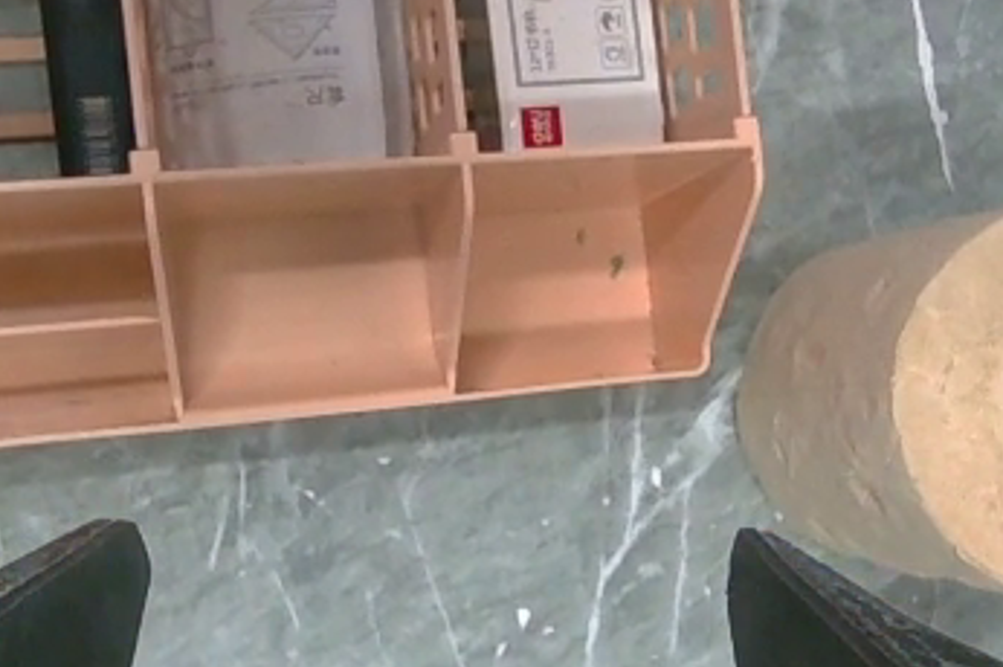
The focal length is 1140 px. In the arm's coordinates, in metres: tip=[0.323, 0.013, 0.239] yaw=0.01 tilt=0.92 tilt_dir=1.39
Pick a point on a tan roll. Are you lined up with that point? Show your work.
Tan roll: pixel (989, 398)
Going straight down, the gripper lands at: (331, 496)
Error right in the picture ≈ 0.167 m
Error up in the picture ≈ 0.028 m
Picture right, in the arm's axes = (cos(yaw), sin(yaw)) = (cos(0.01), sin(0.01)) = (1.000, 0.010)
Picture up, in the arm's axes = (-sin(yaw), cos(yaw)) = (-0.010, 1.000)
Move = error right × picture right + error up × picture up = 0.167 × (1.000, 0.010) + 0.028 × (-0.010, 1.000) = (0.167, 0.030) m
Target = tip + move = (0.323, 0.013) + (0.167, 0.030) = (0.490, 0.043) m
Distance to move = √(0.167² + 0.030²) = 0.170 m
Lined up (within 0.02 m)? 0.170 ≥ 0.02, so no
